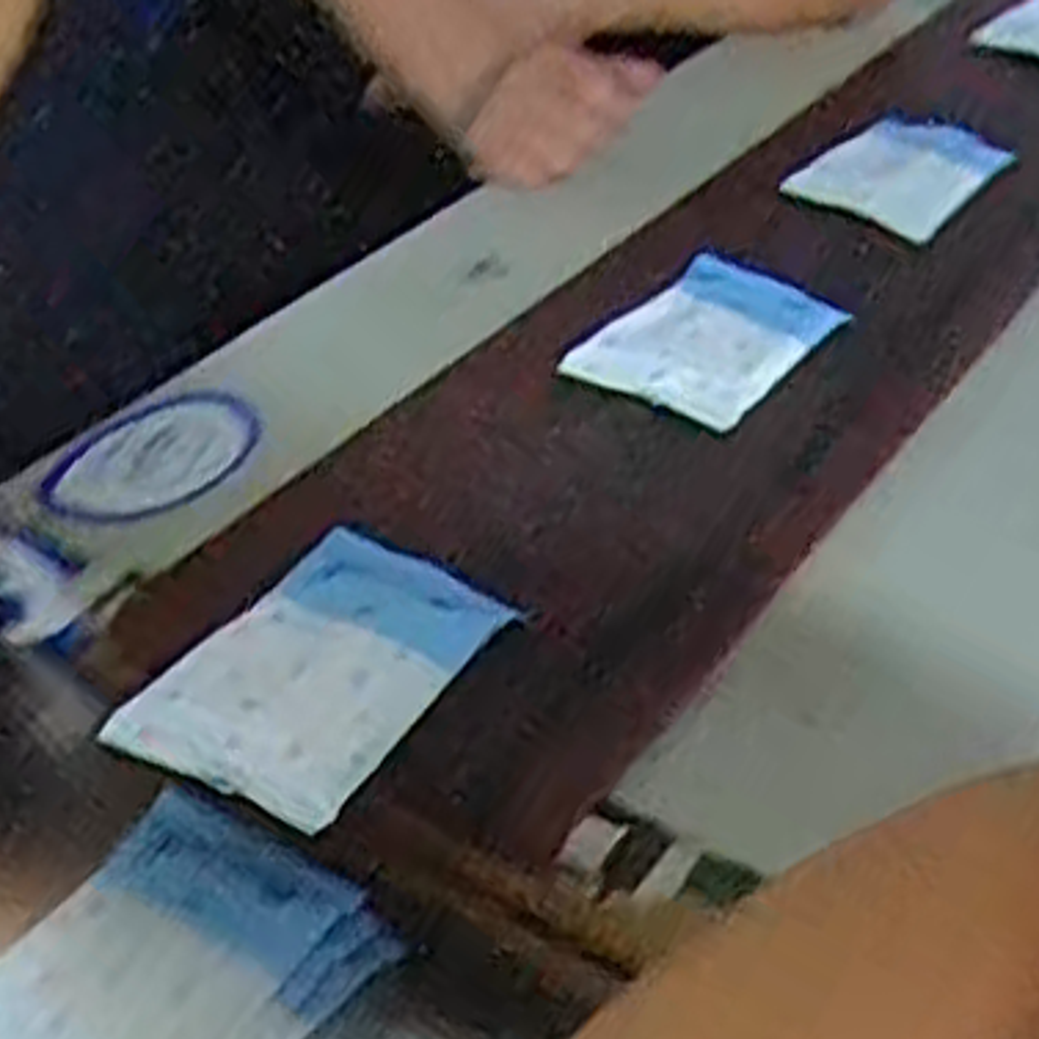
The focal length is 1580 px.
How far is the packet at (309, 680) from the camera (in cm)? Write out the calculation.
Endpoints: (97, 739), (519, 614)
Real size ≈ 15.5 cm
Apparent size = √((519 − 97)² + (739 − 614)²) = 440 px
Distance from the camera = focal length × real size ÷ apparent size = 1580 × 15.5 ÷ 440 = 55.7 cm
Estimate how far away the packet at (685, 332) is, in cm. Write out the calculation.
Endpoints: (556, 369), (851, 317)
Real size ≈ 13.9 cm
Apparent size = √((851 − 556)² + (369 − 317)²) = 300 px
Distance from the camera = focal length × real size ÷ apparent size = 1580 × 13.9 ÷ 300 = 73.2 cm
